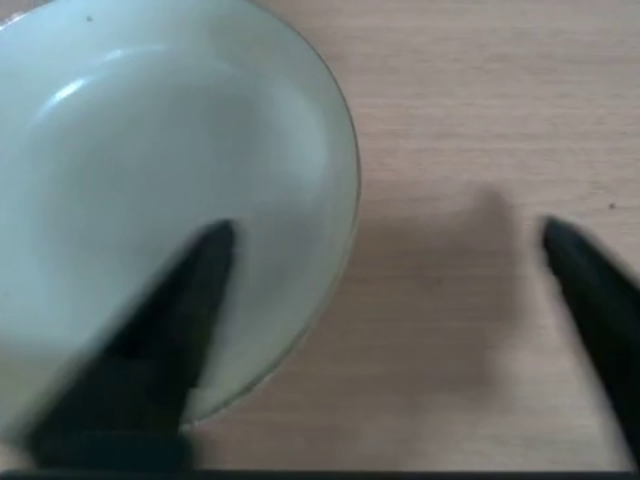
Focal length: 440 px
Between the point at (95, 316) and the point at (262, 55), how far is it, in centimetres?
Roughly 11.0 cm in a straight line.
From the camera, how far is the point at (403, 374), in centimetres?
The depth is 13.3 cm.
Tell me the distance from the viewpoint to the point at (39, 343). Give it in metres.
Roughly 0.147 m from the viewpoint.
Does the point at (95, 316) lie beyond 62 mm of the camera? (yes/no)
yes
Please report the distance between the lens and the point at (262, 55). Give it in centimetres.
Roughly 16.9 cm.
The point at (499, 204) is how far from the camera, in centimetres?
Depth: 14.7 cm.
